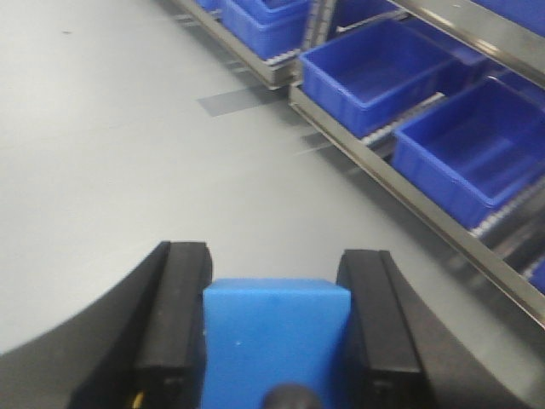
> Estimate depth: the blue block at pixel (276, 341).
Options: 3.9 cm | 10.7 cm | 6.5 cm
10.7 cm
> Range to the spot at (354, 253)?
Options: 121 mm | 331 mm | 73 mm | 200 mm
121 mm
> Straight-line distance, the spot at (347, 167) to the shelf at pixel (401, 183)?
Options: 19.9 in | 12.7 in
12.7 in
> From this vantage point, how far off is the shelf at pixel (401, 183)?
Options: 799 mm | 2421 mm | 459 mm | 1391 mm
1391 mm
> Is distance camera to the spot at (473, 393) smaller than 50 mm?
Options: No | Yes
No
